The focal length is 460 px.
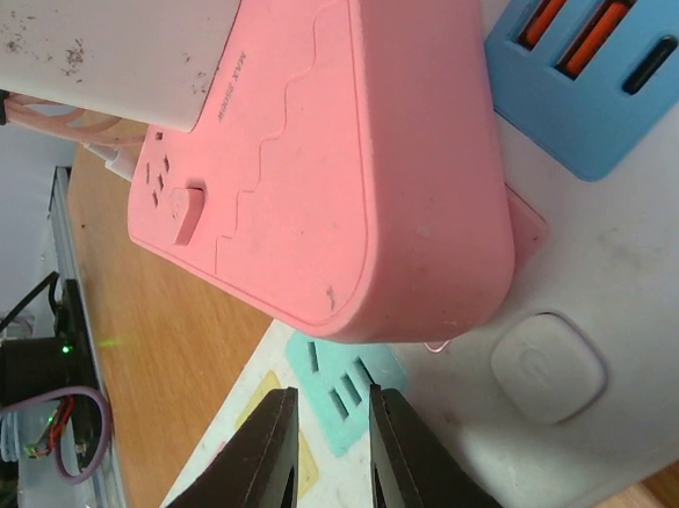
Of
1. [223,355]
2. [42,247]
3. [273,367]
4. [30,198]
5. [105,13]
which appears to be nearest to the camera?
[105,13]

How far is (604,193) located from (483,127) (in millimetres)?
21

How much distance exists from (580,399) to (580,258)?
0.02 metres

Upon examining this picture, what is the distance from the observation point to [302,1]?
0.07 meters

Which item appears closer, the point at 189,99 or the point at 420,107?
the point at 420,107

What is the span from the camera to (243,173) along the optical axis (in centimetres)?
8.7

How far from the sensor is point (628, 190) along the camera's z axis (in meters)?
0.06

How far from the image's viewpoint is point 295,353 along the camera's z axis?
125 mm

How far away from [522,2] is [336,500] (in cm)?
11.3

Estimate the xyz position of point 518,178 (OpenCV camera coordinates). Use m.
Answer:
(0.030, -0.013, 0.077)

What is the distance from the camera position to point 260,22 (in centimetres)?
8.5

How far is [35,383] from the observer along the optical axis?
40.8cm

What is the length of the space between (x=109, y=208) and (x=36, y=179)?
31.7cm

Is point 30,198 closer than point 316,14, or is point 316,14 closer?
point 316,14

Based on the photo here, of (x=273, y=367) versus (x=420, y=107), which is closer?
(x=420, y=107)

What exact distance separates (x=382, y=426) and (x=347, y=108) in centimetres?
5.2

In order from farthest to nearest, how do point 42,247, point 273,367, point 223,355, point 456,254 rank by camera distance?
point 42,247 > point 223,355 > point 273,367 > point 456,254

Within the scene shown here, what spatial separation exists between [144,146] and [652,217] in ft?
0.45

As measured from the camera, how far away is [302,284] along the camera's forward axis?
0.07 metres

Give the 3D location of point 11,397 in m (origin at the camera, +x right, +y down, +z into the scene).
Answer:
(-0.292, 0.128, 0.398)

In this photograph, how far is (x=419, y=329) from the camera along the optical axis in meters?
0.07

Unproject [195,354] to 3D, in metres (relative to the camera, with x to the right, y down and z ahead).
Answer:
(-0.080, 0.056, 0.252)

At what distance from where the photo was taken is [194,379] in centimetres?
25.2
